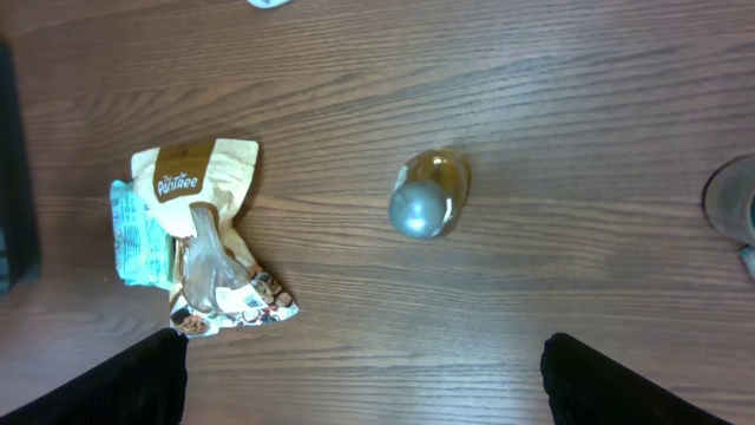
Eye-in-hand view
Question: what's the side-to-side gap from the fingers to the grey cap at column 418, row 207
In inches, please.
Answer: Right: 0.9 in

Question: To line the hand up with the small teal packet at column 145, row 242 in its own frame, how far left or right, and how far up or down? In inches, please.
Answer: Left: 10.4 in and down: 5.6 in

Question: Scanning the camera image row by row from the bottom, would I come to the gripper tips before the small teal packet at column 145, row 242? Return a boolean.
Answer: True

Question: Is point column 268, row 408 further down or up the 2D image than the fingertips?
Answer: Down

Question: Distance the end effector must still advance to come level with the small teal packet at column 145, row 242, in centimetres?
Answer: 31.0 cm

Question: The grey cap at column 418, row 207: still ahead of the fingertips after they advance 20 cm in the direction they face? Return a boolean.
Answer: False

